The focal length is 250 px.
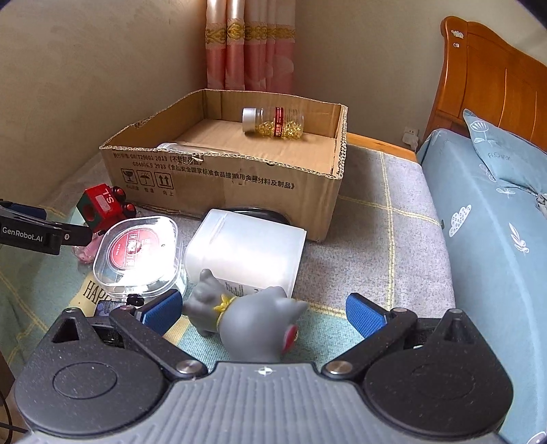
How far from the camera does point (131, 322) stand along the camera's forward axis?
3.02 inches

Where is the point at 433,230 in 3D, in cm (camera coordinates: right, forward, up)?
(20.8, 26.4, 0.5)

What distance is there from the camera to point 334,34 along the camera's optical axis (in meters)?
0.926

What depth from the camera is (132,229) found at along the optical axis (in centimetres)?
19.8

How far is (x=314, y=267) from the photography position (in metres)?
0.226

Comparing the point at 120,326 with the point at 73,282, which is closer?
the point at 120,326

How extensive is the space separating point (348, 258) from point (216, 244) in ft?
0.412

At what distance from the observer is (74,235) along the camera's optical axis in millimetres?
175

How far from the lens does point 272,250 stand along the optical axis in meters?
0.186

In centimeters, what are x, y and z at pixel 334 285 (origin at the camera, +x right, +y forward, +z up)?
(6.1, 21.3, -4.4)

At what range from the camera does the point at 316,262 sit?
229 millimetres

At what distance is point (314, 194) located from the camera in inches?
7.96

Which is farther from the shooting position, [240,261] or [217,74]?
[217,74]

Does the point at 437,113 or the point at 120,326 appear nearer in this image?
the point at 120,326

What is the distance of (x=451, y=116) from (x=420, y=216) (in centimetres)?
102.2

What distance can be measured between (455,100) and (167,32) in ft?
3.844

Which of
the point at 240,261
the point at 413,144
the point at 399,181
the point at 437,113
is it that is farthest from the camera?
the point at 413,144

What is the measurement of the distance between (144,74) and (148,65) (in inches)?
1.03

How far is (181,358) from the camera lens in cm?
6.1

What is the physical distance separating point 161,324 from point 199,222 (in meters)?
0.165

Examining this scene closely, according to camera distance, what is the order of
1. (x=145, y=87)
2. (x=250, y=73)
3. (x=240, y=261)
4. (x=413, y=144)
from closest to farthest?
(x=240, y=261)
(x=145, y=87)
(x=250, y=73)
(x=413, y=144)

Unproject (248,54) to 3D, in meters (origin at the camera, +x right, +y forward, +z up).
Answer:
(-0.046, 0.624, 0.536)

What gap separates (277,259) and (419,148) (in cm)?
133.6
